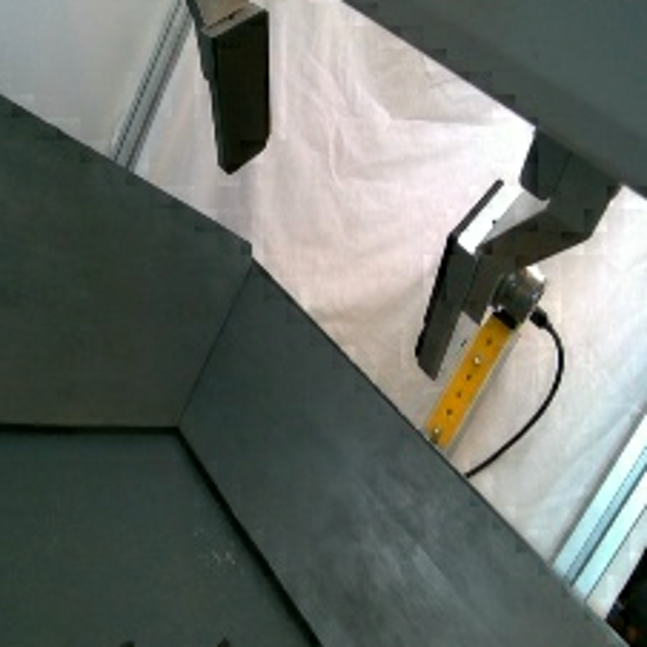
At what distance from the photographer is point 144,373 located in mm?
459

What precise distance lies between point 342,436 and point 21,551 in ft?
1.015

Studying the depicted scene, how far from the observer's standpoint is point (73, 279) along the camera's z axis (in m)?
0.398

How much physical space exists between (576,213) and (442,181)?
0.581 m

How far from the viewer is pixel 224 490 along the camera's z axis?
0.456 metres

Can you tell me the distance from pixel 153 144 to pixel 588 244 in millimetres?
788

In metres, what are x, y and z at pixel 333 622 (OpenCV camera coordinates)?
(0.009, 0.200, 0.397)

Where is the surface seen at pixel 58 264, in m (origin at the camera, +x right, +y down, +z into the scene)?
(-0.237, -0.039, 0.387)

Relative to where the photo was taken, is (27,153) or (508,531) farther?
(508,531)

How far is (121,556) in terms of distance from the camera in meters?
0.330

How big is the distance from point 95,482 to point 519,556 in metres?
0.397

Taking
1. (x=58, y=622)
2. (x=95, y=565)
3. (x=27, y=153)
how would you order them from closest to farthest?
(x=58, y=622)
(x=95, y=565)
(x=27, y=153)

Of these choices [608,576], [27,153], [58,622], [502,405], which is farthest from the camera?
[502,405]

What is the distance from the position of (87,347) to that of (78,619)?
192 mm

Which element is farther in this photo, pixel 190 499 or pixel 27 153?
pixel 190 499

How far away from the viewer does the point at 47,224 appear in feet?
1.249

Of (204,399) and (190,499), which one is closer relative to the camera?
(190,499)

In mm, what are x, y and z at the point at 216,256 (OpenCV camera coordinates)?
(-139, -65, 574)

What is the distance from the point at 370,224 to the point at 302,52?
279mm

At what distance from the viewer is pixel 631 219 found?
0.546 m

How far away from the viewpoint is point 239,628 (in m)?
0.355

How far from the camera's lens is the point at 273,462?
0.477m

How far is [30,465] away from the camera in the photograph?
1.095ft
